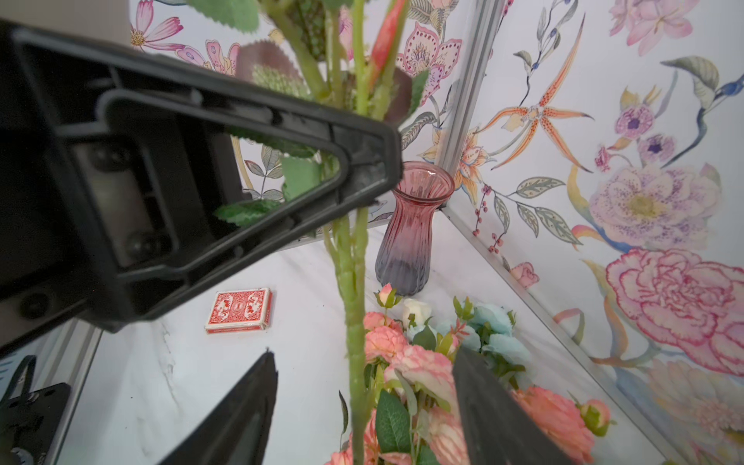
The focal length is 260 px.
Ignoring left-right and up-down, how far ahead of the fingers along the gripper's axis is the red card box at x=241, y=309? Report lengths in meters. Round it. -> Roughly 0.27 m
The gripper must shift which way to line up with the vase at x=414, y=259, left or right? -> Right
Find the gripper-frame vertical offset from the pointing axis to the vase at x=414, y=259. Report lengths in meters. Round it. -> Down 0.15 m
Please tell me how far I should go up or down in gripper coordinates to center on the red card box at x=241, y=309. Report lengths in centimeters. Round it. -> Down 23 cm
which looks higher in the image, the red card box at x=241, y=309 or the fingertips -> The red card box at x=241, y=309
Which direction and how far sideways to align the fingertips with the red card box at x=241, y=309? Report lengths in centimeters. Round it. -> Left 21 cm
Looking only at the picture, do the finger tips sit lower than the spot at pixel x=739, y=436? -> No
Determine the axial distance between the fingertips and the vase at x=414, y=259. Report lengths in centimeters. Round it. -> Roughly 29 cm
